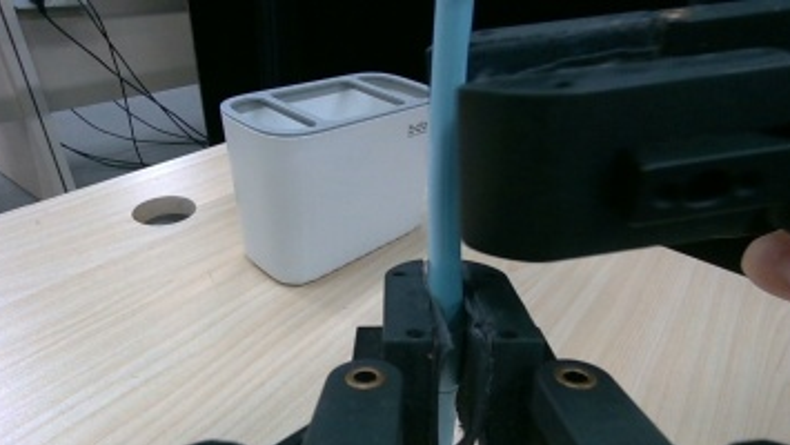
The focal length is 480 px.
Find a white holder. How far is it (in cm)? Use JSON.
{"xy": [328, 139], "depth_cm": 28.0}
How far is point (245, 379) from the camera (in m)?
0.27
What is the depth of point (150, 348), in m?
0.28
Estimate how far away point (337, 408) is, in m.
0.08
